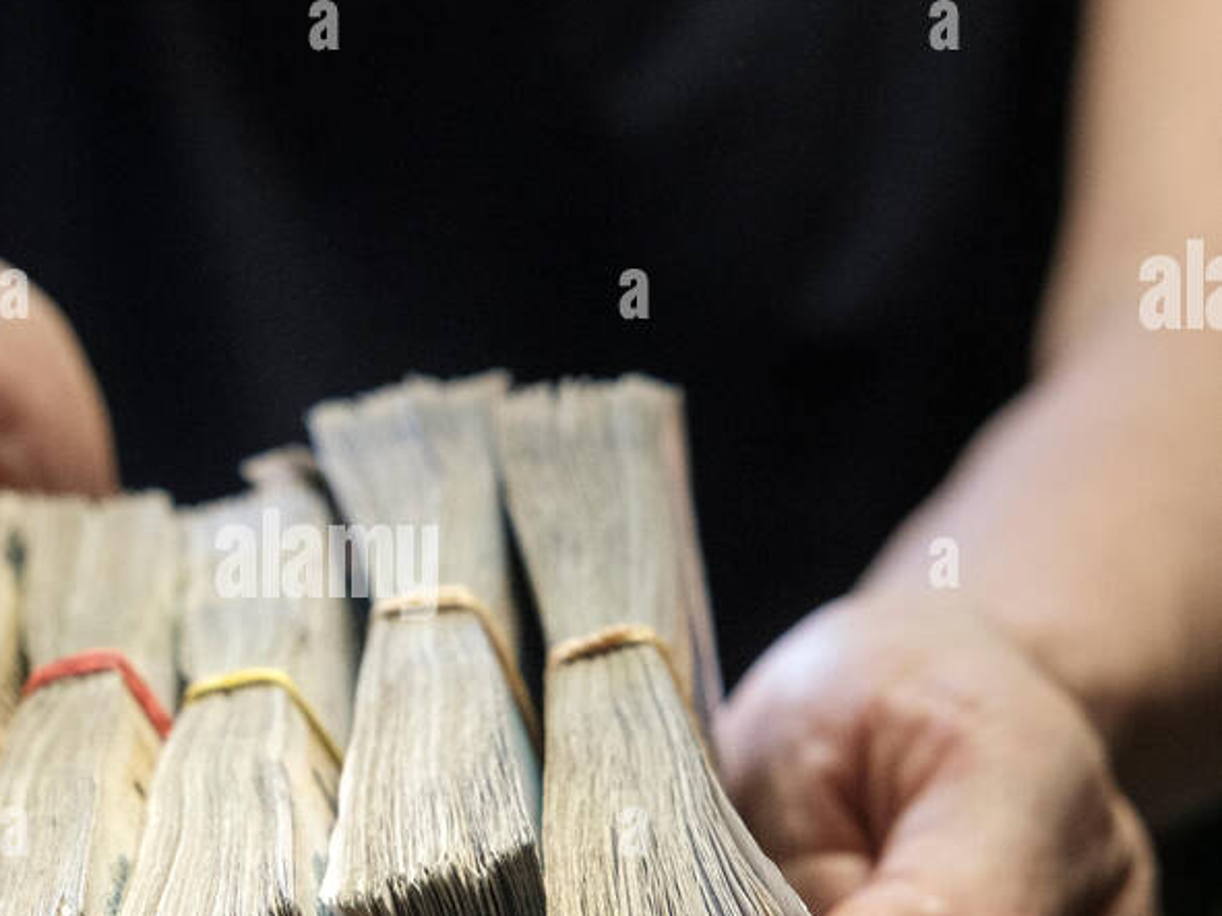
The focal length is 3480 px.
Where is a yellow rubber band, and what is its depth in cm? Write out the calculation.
Pixel: (493, 633)
Endpoints: (395, 594), (542, 728)
Size in the image = √((542 − 395)² + (728 − 594)²) = 199 px
True size ≈ 3.0 cm
Distance = focal length × true size / size in the image = 3480 × 3.0 / 199 = 52.5 cm
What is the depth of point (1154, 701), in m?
0.603
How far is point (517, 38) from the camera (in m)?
0.699
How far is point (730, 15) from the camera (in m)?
0.701
